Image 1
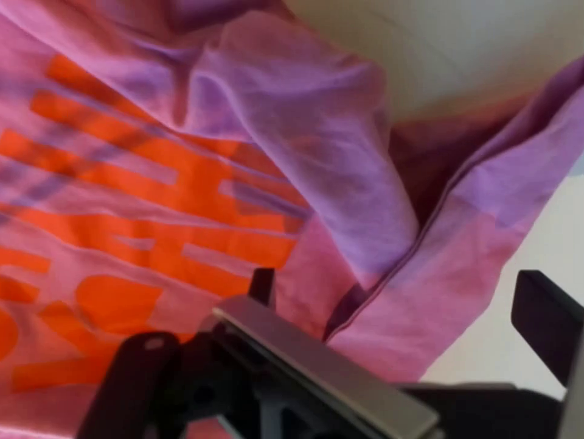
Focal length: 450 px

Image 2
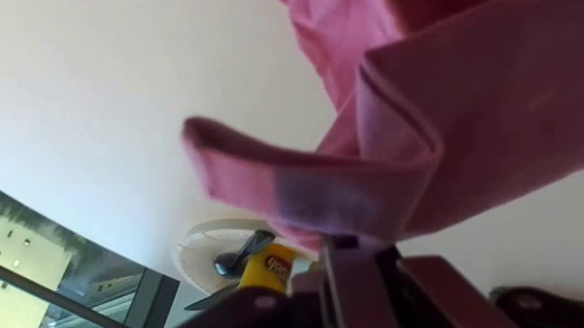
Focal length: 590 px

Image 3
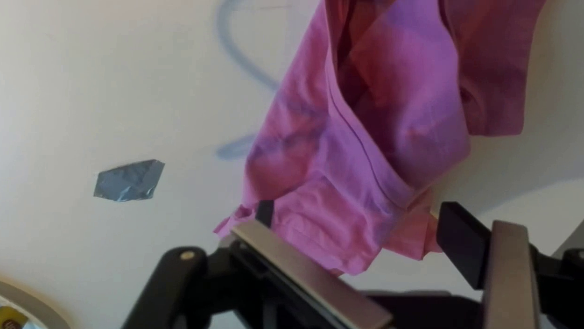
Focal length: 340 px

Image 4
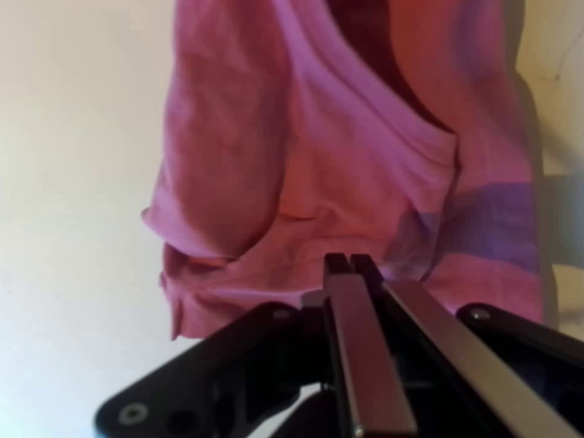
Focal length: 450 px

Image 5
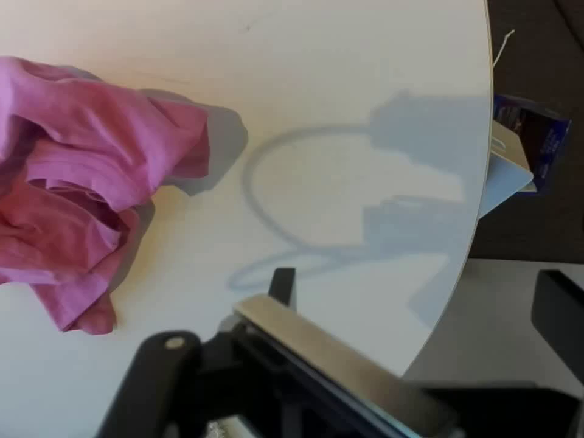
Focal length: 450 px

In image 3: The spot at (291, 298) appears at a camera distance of 0.087 m.
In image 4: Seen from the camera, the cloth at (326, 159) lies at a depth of 0.213 m.
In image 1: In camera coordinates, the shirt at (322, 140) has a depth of 0.160 m.
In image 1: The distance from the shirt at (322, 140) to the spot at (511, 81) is 0.093 m.
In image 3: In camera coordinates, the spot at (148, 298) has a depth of 0.086 m.
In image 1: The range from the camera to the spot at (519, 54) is 0.182 m.
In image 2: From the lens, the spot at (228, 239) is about 0.520 m away.
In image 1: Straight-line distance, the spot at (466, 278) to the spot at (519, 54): 0.098 m.
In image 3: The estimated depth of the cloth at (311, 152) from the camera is 0.250 m.
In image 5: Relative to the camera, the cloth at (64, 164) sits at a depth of 0.292 m.
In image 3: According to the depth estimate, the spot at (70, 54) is 0.236 m from the camera.
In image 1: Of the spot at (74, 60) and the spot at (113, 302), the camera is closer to the spot at (74, 60).
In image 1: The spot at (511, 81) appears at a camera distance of 0.188 m.
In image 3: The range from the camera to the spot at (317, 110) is 0.234 m.
